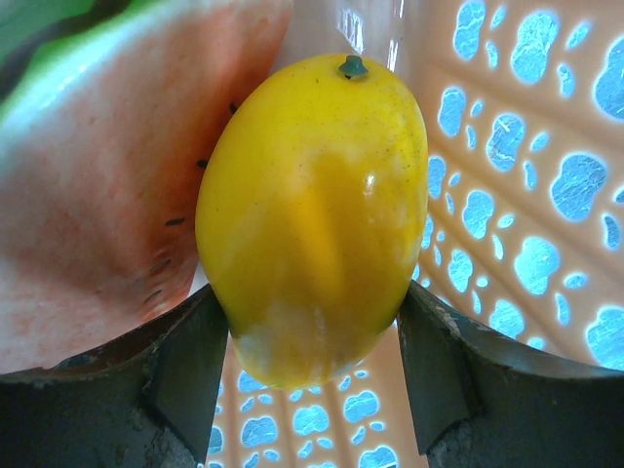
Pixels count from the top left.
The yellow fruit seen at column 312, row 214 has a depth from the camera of 93mm.
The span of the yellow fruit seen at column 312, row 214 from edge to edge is 64mm.
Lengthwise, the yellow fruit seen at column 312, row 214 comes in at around 107mm.
